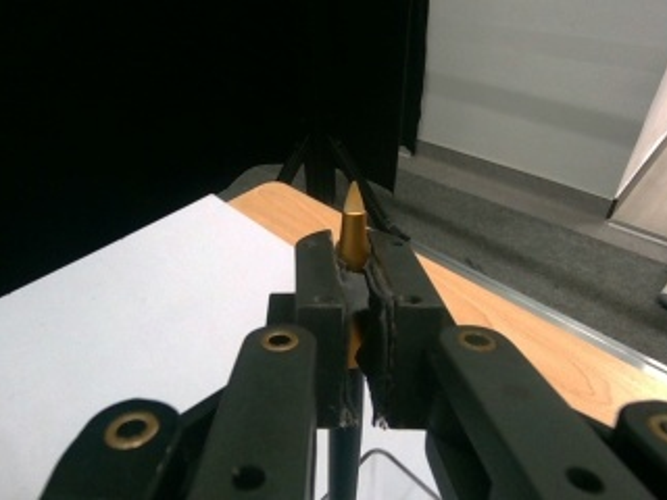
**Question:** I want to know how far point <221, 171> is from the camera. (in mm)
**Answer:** 1262mm

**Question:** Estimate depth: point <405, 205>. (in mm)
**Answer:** 1673mm

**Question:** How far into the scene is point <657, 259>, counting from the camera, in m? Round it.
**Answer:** 1.41m

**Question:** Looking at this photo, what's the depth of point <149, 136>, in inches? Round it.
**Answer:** 41in

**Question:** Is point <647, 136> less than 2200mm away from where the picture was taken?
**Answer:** Yes

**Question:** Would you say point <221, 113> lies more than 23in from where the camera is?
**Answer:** Yes

